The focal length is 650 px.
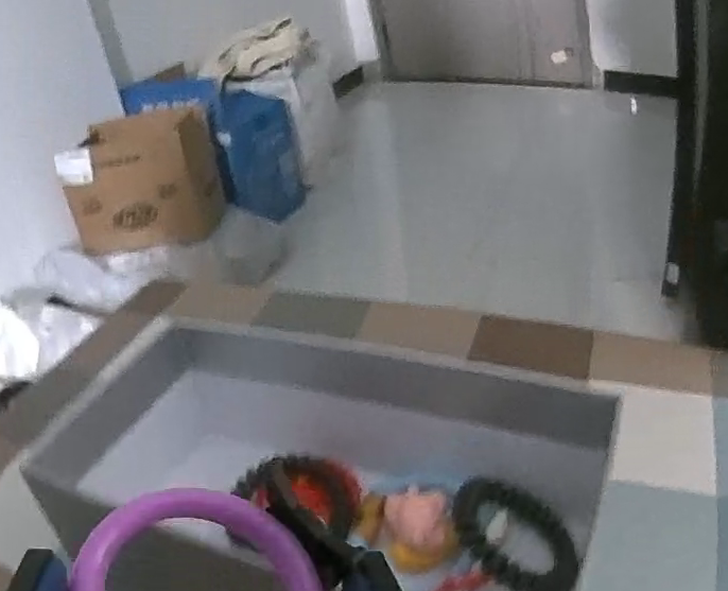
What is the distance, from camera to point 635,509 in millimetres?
231

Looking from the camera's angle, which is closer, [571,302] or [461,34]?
[571,302]

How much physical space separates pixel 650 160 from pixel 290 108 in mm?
972

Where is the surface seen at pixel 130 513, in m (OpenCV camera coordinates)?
(-0.045, 0.042, 0.116)

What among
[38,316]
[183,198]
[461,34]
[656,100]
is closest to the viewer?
[38,316]

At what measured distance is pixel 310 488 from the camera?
0.246 meters

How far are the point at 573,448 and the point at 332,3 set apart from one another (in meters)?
2.379

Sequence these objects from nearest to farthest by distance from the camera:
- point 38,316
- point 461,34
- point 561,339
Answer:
point 561,339
point 38,316
point 461,34

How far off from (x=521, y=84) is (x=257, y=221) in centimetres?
151.7

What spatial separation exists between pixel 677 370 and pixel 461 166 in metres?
1.461

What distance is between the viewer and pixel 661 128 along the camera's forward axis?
6.182 ft

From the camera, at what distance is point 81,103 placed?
4.023 feet

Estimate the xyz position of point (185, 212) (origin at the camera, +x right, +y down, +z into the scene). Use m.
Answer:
(-0.317, -0.154, 1.150)

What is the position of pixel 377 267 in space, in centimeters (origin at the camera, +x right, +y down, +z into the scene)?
(2.7, -5.4, 128.2)

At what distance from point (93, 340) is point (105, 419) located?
16.1 centimetres

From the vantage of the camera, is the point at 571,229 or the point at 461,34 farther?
the point at 461,34

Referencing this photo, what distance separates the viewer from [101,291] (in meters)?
1.112

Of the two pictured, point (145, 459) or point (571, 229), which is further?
point (571, 229)

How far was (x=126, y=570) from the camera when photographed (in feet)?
0.639

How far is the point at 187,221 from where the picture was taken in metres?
1.156

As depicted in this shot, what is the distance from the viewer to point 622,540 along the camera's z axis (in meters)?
0.220

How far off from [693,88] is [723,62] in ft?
1.734

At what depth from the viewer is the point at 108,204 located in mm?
1135
